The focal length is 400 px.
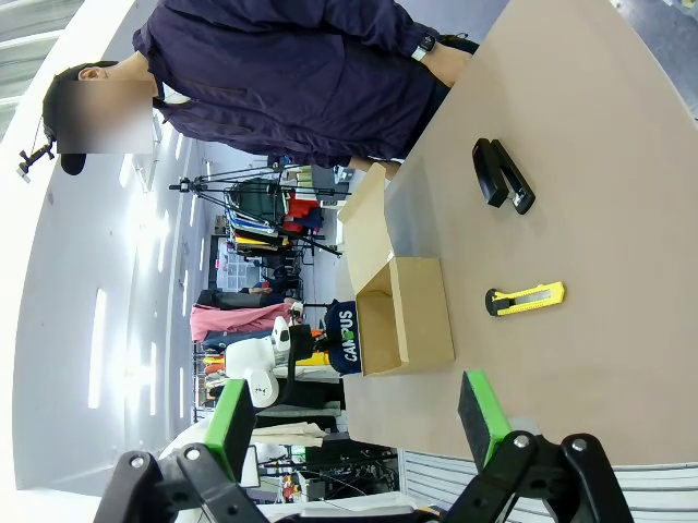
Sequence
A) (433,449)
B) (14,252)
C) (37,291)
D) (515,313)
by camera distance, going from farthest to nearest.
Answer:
(37,291) > (14,252) > (433,449) > (515,313)

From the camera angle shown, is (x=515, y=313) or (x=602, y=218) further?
(x=515, y=313)

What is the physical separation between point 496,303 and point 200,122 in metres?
0.681

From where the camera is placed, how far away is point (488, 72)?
1.698 feet

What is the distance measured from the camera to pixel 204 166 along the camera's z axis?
581.0cm

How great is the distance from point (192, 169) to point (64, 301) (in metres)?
3.732

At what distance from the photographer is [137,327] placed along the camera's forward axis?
14.827 ft

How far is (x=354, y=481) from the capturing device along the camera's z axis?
133.21 inches

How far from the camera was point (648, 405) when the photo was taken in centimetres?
27.0

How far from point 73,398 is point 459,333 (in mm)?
3199

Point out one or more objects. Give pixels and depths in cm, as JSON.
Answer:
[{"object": "box", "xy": [416, 316], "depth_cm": 60.4}]

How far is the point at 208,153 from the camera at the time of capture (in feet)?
18.746

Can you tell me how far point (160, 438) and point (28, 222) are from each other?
14.207ft

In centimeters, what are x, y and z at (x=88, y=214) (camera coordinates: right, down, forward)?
(-236.2, -49.0, 300.9)

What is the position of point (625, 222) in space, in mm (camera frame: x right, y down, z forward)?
(262, -43, 311)

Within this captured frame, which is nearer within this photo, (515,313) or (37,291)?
(515,313)

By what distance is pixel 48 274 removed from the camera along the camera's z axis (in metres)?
2.260

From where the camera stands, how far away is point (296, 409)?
2153 mm
